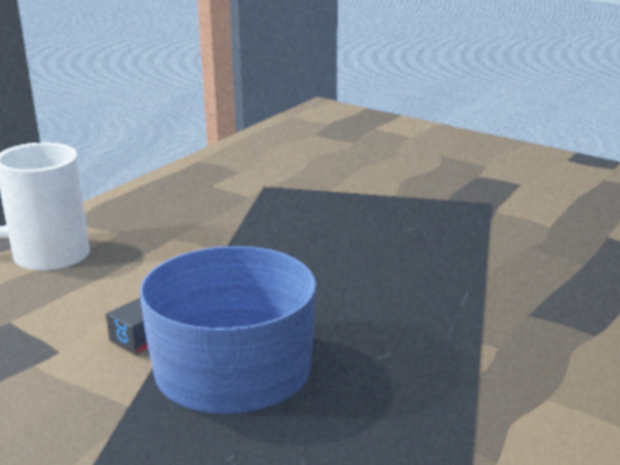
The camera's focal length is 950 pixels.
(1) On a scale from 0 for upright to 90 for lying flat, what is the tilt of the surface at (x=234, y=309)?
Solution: 4 deg
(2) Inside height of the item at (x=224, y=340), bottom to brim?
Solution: 6.6 cm
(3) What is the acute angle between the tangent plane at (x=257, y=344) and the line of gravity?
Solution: 2 deg
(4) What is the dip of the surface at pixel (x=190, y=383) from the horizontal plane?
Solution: 86 deg
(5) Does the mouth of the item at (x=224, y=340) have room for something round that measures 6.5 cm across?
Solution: Yep
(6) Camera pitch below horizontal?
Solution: 25 deg
